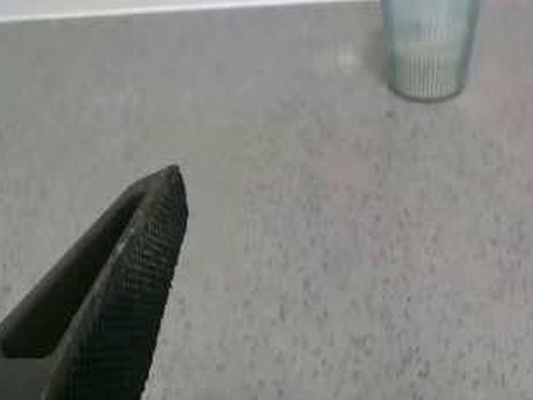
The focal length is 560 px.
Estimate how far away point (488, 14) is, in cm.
59.7
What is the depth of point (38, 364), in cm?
7.3
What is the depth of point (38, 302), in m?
0.082
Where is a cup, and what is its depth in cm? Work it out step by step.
Pixel: (431, 21)
Opposite edges: (383, 22), (476, 22)
Span in pixels = 476 - 383 = 93 px
Physical span ≈ 7.4 cm
Distance from the camera = focal length × physical span / span in pixels = 560 × 7.4 / 93 = 44.6 cm
